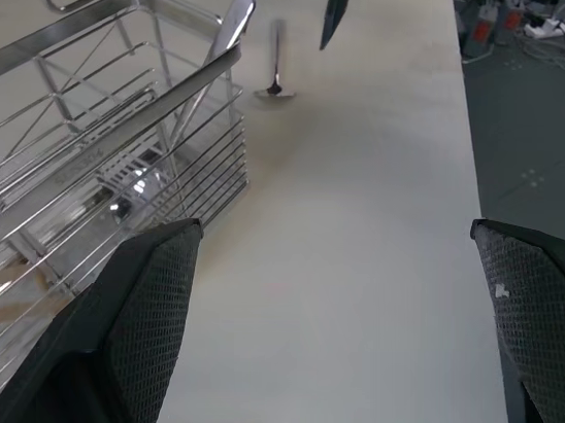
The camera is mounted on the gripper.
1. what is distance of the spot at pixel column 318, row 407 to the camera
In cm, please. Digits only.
23.3
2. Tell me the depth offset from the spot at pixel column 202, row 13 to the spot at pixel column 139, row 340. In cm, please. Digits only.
-15.0
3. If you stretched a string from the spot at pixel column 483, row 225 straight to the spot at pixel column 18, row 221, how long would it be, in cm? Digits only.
16.1
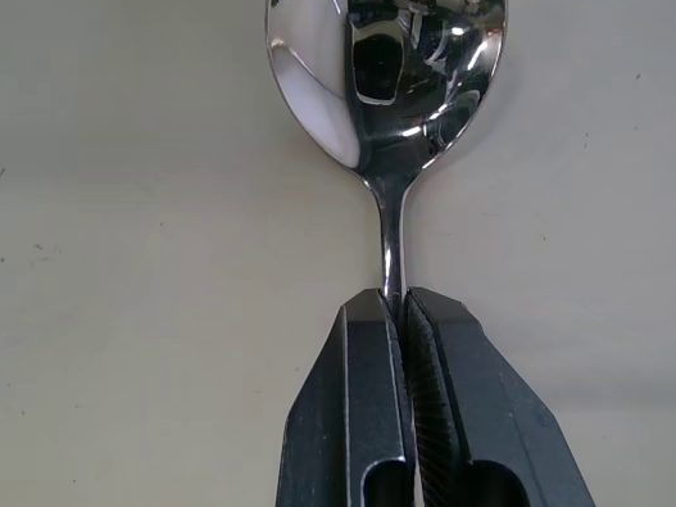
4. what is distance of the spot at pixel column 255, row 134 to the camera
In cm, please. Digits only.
11.0
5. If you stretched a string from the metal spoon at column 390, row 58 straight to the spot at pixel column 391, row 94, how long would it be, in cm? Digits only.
0.7
